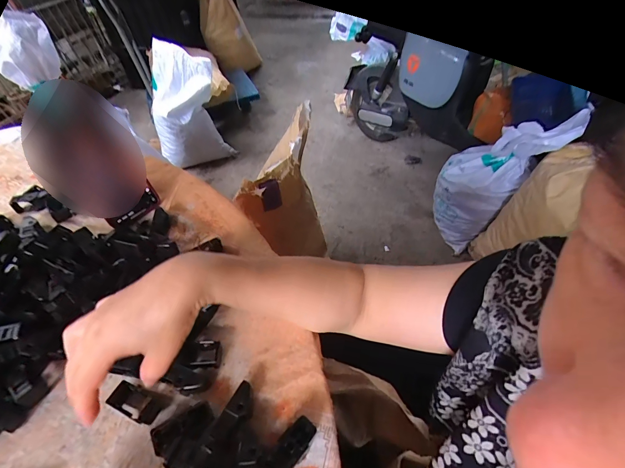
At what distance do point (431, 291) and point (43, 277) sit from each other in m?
0.40

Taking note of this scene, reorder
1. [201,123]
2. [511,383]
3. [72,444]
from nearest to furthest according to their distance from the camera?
[511,383]
[72,444]
[201,123]

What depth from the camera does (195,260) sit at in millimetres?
271

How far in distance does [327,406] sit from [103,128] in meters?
0.42

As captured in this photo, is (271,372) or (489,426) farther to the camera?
(271,372)

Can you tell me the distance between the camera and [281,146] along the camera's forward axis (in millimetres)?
876

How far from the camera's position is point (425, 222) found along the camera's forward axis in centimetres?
151.6

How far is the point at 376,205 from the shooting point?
1.46 meters

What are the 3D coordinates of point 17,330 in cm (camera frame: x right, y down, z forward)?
(-27.8, 9.1, 31.0)

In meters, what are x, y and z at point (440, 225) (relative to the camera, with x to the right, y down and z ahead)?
(0.551, -0.037, 1.409)

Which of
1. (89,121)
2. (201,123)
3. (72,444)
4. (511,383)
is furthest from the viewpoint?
(201,123)

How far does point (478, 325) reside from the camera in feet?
0.86

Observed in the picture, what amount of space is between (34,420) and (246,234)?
0.891 ft

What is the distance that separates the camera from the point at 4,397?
11.45 inches

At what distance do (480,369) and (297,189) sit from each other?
634 mm

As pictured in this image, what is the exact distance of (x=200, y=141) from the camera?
137.4cm

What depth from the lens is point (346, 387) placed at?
483mm

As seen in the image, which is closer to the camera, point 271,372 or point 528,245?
point 528,245

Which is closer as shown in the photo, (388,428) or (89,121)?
(89,121)

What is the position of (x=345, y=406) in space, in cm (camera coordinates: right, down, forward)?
(5.7, 29.6, 56.5)

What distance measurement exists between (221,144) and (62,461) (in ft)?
4.27

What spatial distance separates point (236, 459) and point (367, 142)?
5.082 feet

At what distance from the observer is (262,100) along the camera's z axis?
4.872 feet
